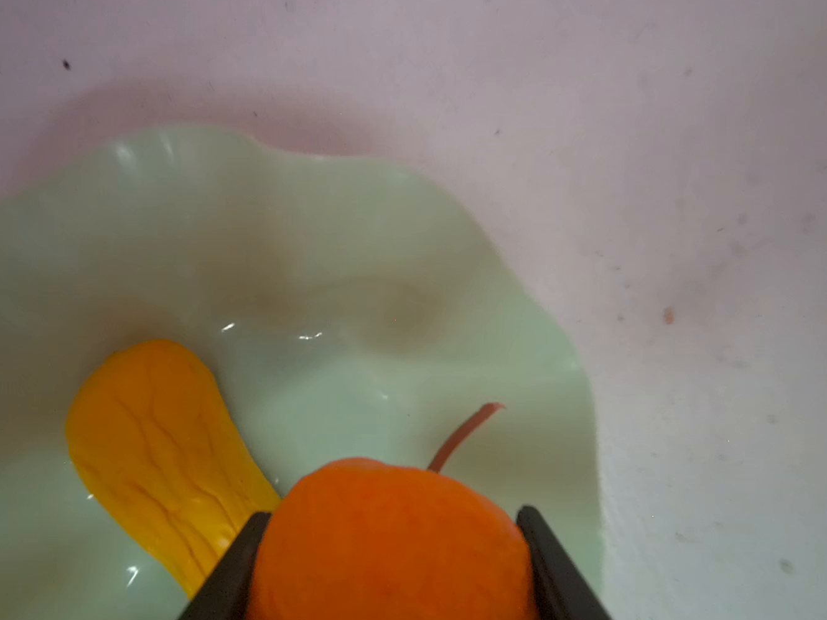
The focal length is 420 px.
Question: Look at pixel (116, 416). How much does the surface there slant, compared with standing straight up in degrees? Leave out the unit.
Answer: 83

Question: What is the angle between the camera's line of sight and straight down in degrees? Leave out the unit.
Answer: 12

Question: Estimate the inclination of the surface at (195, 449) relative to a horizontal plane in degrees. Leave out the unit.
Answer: 19

